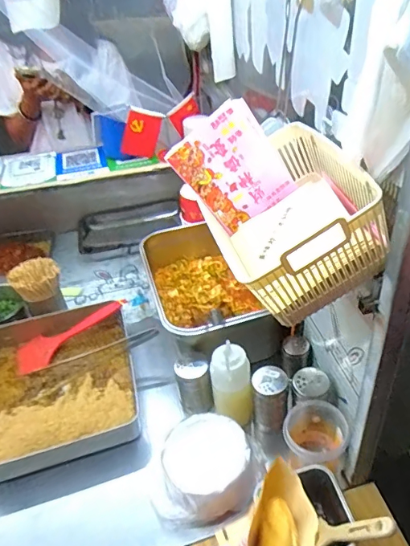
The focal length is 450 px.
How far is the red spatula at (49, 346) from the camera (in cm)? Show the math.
Edge pixels: (16, 360), (121, 307)
True size ≈ 24.7 cm
Size in pixels = √((121 − 16)² + (360 − 307)²) = 118 px
Distance from the camera = focal length × true size / size in pixels = 450 × 24.7 / 118 = 94.2 cm
